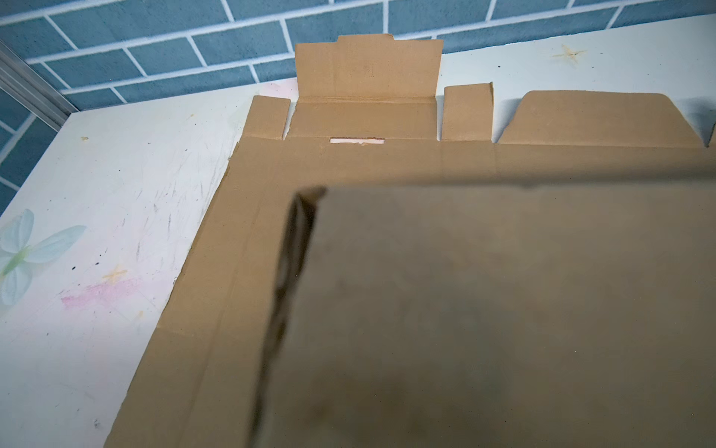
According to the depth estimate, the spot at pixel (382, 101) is two hundred seventy-eight millimetres from the camera.
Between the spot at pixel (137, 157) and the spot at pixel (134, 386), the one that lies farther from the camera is the spot at pixel (137, 157).
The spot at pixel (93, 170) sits three hundred two millimetres from the camera.
